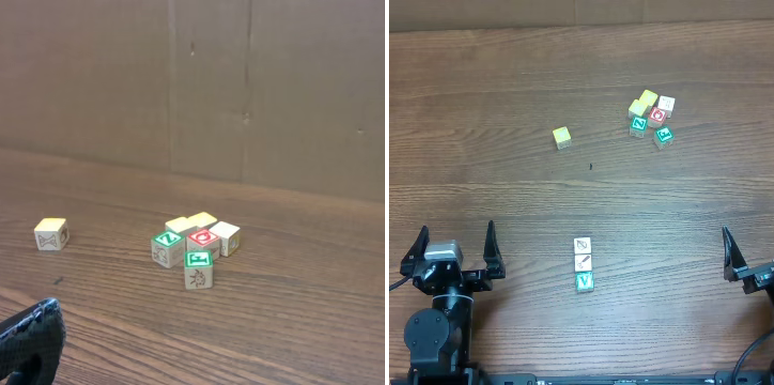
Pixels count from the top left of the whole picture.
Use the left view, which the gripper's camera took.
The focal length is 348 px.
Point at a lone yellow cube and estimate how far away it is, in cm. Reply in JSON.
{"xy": [50, 232], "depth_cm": 43.1}
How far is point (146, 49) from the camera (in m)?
0.61
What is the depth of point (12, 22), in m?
0.68
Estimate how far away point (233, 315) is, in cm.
35.2
